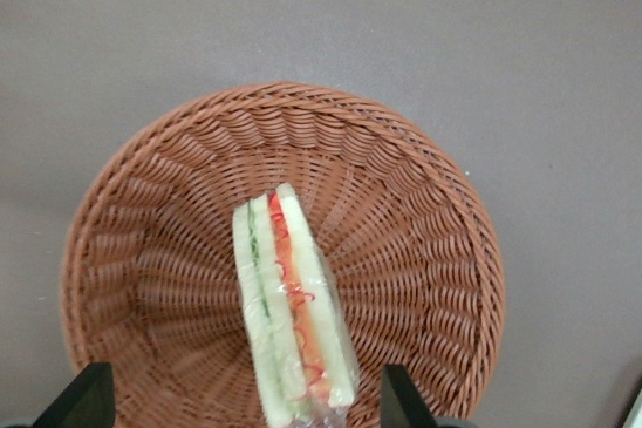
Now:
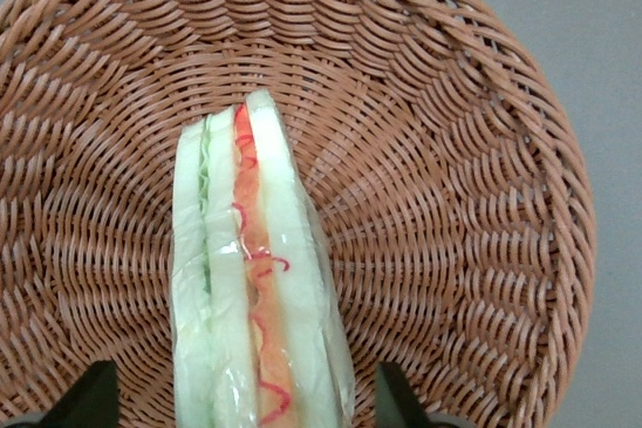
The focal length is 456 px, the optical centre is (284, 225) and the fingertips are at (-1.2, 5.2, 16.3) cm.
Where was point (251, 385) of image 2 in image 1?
[300, 366]
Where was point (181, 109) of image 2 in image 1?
[230, 195]
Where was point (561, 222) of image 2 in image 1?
[479, 258]
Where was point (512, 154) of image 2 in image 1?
[447, 215]
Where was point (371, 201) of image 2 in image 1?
[361, 247]
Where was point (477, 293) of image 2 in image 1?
[437, 304]
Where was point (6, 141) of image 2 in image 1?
[119, 225]
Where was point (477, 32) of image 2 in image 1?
[418, 147]
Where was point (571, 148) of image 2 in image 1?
[480, 212]
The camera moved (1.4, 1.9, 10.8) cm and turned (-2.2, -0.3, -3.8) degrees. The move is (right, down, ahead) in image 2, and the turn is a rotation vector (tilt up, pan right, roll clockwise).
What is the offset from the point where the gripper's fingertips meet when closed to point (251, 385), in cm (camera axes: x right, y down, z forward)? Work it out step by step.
In image 1: (300, 366)
Lens distortion: small
Without the rotation = (300, 366) rotated by (2.2, 0.3, 3.8) degrees = (293, 348)
Parallax in x = 293 - 251 = 42 px
Pixels from centre = 293 - 284 = 9 px
Depth = (focal length · move right - pixels from centre · move ahead) / parallax = (456 · 1.4 - 9 · 10.8) / 42 = (638.4 - 97.2) / 42 = 541.2 / 42 = 12.9 cm
Right of the camera = (x - centre x) · depth / focal length = (251 - 284) · 12.9 / 456 = -0.9 cm
Down from the camera = (y - centre y) · depth / focal length = (385 - 225) · 12.9 / 456 = 4.5 cm
From the fingertips = (right, down, depth) - fingertips = (-0.9, 4.5, 12.9) - (-1.2, 5.2, 16.3) = (0.3, -0.7, -3.4) cm
Is that point where the fingertips would close? maybe
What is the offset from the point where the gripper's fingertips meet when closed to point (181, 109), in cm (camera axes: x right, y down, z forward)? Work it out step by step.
In image 1: (230, 195)
Lens distortion: small
Without the rotation = (230, 195) rotated by (2.2, 0.3, 3.8) degrees = (235, 174)
Parallax in y = 174 - 109 = 65 px
Pixels from centre = 174 - 225 = -51 px
Depth = (focal length · move down - pixels from centre · move ahead) / parallax = (456 · 1.9 - (-51) · 10.8) / 65 = (866.4 - (-550.8)) / 65 = 1417.2 / 65 = 21.8 cm
Right of the camera = (x - centre x) · depth / focal length = (181 - 284) · 21.8 / 456 = -4.9 cm
Down from the camera = (y - centre y) · depth / focal length = (109 - 225) · 21.8 / 456 = -5.5 cm
From the fingertips = (right, down, depth) - fingertips = (-4.9, -5.5, 21.8) - (-1.2, 5.2, 16.3) = (-3.7, -10.7, 5.5) cm
Is that point where the fingertips would close? no
